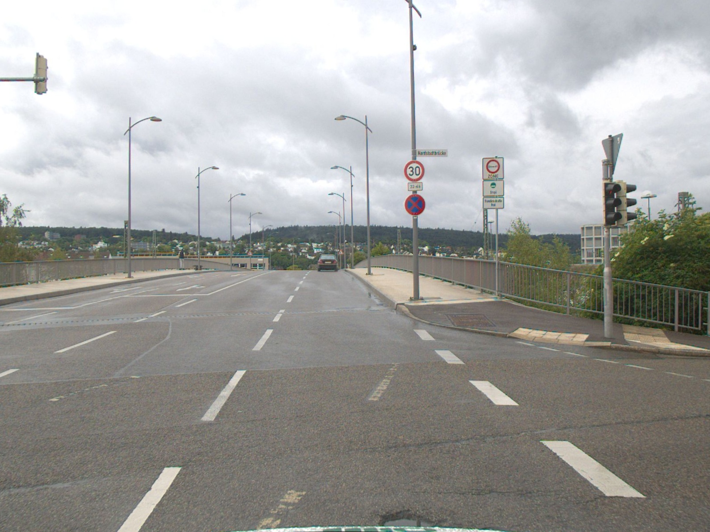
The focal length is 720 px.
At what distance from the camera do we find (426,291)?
2414 centimetres

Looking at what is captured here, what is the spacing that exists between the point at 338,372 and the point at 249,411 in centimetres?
270

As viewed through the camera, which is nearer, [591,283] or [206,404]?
[206,404]

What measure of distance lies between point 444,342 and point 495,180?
815 centimetres

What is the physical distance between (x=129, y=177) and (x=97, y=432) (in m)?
35.5

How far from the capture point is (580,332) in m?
15.1

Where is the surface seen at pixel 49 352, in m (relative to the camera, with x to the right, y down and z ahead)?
(-4.91, 1.32, 11.43)

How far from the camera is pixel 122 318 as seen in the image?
1741 cm

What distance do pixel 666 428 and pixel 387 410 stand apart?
2671 millimetres

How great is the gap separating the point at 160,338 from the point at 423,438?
808 cm

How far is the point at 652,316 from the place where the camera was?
1780 cm

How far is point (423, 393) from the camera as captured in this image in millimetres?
8439

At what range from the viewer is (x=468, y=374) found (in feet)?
32.3

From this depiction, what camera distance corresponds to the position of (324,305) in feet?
69.0

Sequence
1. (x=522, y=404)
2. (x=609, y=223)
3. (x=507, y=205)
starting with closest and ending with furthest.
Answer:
(x=522, y=404)
(x=609, y=223)
(x=507, y=205)

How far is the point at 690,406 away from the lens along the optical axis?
7.98m

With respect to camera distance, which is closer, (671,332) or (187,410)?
(187,410)

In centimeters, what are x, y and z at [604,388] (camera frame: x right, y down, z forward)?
(312, 146, 902)

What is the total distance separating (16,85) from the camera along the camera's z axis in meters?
16.9

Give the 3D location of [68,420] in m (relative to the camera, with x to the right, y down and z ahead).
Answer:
(-2.76, 1.42, 6.85)

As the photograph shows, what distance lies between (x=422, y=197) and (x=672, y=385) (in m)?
11.4

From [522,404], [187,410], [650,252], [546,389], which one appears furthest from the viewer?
[650,252]
